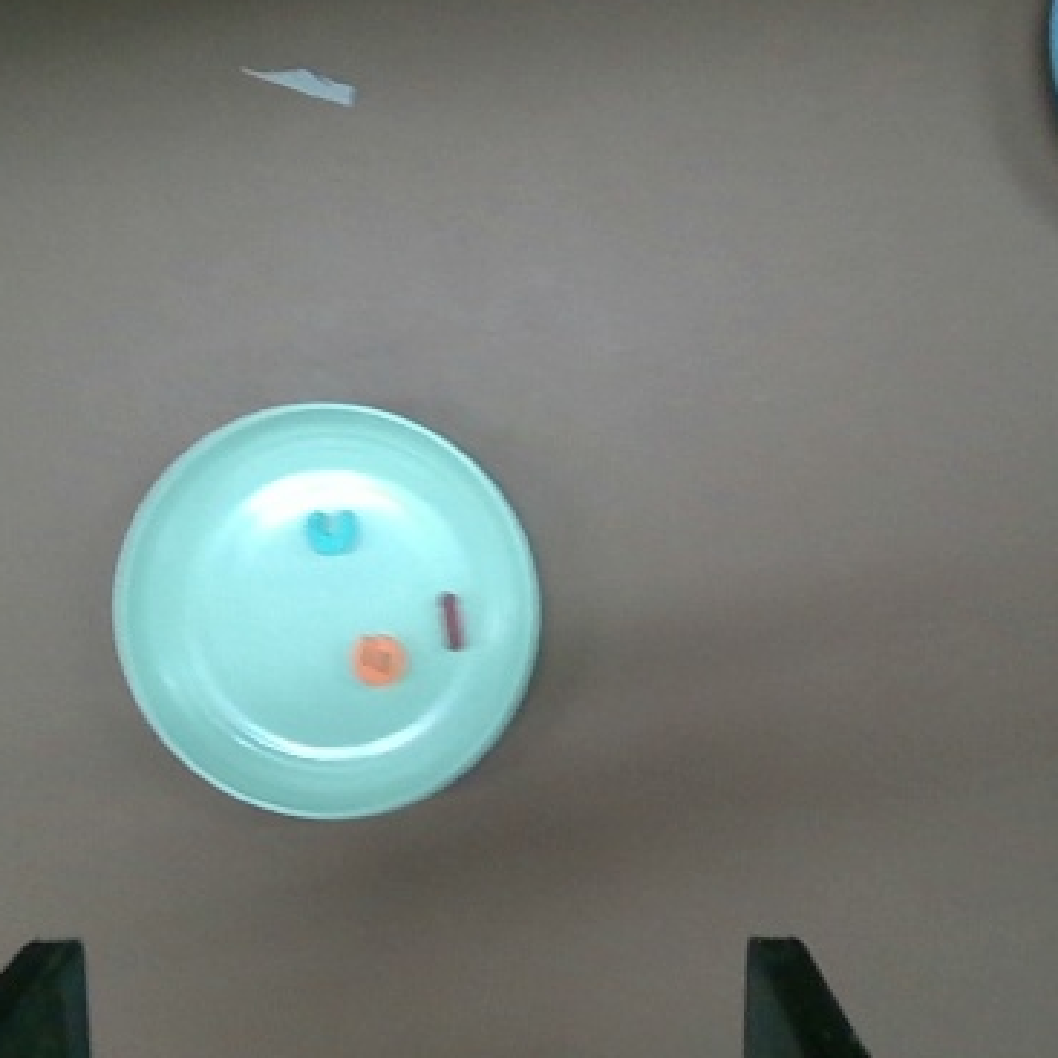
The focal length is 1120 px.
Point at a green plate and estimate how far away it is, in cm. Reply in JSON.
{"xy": [237, 673], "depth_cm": 54.6}
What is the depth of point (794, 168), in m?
0.55
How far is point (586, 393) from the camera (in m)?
0.55
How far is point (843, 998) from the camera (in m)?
0.57
